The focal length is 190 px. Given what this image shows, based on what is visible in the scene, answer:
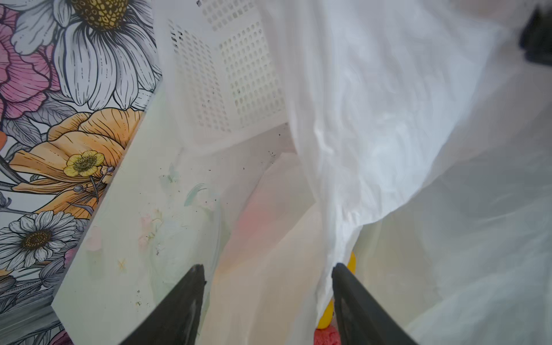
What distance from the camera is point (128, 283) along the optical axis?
0.383 metres

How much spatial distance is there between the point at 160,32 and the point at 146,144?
21.1 centimetres

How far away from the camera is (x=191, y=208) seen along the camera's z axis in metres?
0.355

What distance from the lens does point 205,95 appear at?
1.001 ft

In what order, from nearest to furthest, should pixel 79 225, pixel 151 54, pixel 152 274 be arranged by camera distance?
pixel 152 274 < pixel 151 54 < pixel 79 225

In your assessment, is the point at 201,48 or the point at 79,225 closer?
the point at 201,48

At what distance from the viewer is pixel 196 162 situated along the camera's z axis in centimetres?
36.2

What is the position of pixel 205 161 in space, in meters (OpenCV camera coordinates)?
(-0.116, -0.008, 0.356)

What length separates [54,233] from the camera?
41.4 centimetres

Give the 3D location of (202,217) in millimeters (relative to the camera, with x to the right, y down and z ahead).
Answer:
(-118, 86, 345)

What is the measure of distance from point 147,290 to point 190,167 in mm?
232

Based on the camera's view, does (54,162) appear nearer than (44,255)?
Yes

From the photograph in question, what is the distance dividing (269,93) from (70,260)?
59.2 cm

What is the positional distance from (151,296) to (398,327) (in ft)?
1.441

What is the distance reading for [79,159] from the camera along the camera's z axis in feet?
1.255

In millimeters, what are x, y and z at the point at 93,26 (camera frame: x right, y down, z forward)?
(-277, -206, 305)

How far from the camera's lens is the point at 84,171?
400 mm

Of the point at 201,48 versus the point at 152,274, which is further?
the point at 152,274

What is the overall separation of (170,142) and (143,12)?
22.1cm

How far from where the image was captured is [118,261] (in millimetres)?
396

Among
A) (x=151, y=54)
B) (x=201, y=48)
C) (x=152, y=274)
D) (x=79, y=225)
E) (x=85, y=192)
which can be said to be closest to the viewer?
(x=201, y=48)

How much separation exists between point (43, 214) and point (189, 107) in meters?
0.388

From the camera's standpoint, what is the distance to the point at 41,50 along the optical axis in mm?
275
